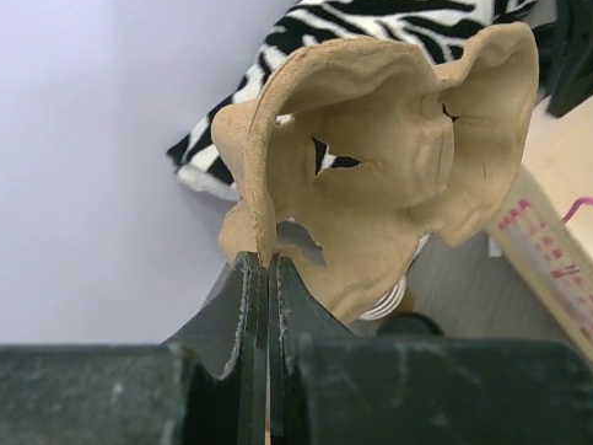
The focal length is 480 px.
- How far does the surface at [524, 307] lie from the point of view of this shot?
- 62.2 centimeters
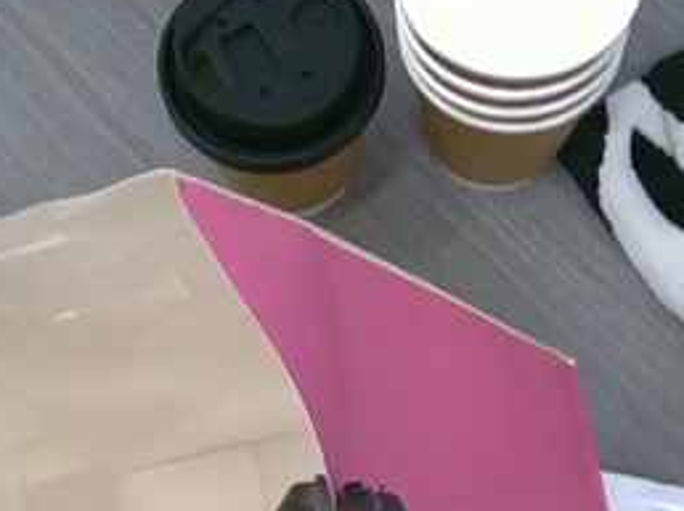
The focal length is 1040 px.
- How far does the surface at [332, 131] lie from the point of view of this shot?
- 40.7 centimeters
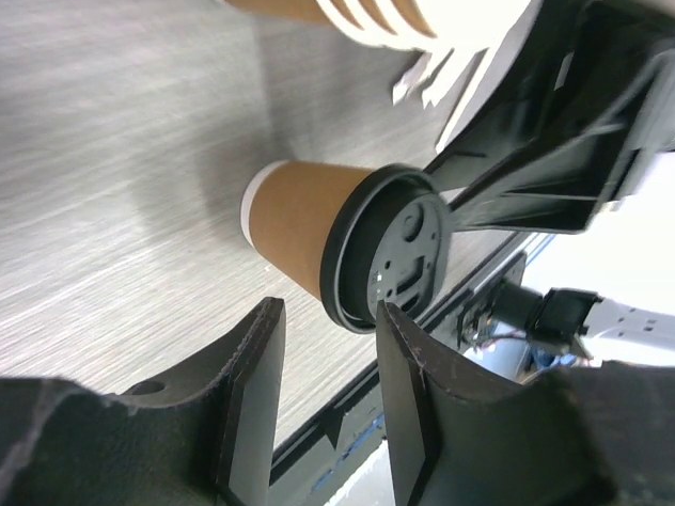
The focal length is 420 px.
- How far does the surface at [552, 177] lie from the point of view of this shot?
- 21.8 centimeters
